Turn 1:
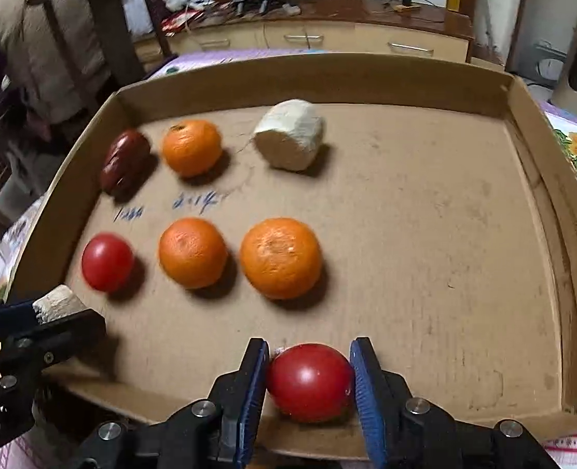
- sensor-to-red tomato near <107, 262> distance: 0.138 m.
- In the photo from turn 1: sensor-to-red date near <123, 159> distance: 0.179 m.
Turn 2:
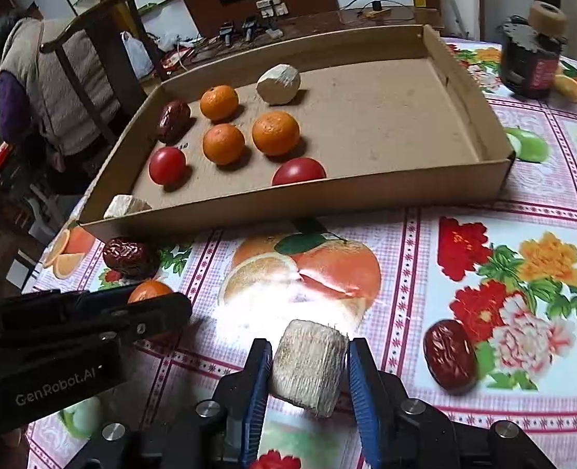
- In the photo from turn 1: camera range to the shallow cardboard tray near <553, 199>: 0.128 m.
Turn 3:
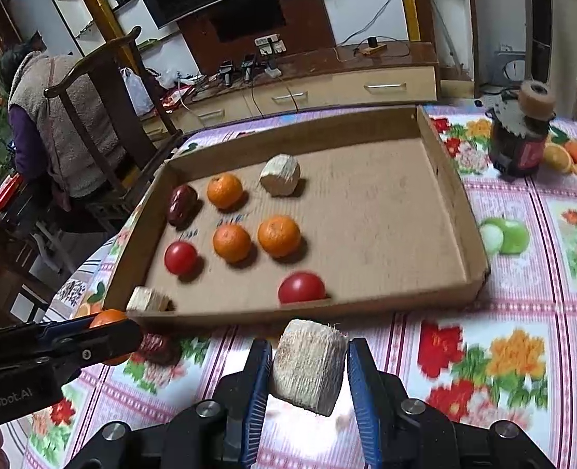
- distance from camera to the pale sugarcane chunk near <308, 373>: 0.101 m.
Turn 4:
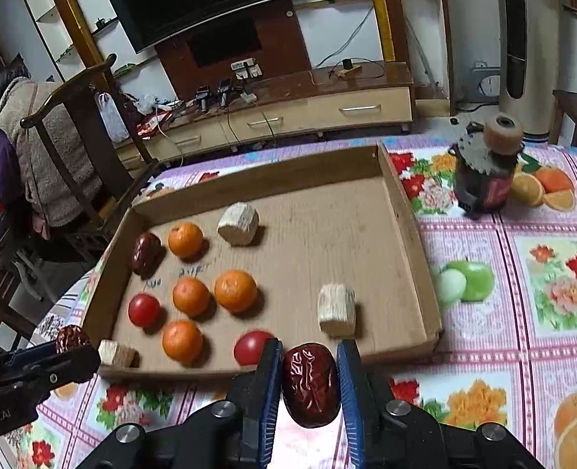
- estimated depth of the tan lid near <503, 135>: 0.195 m.
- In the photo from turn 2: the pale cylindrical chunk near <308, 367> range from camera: 0.103 m.
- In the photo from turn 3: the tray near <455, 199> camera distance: 0.215 m.
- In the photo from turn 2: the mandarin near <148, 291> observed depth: 0.166 m.
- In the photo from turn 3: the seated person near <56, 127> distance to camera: 0.841 m.
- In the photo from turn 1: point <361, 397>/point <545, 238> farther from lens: Point <545, 238>.
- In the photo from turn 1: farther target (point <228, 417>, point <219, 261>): Point <219, 261>.
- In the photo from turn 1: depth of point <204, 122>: 0.171 m.
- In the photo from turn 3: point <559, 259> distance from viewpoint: 0.181 m.
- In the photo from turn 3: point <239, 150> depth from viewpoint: 0.352 m.
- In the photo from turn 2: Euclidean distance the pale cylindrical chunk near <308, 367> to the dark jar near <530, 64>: 0.286 m.
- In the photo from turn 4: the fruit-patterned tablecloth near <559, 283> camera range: 0.184 m.
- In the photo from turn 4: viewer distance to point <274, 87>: 1.922 m.
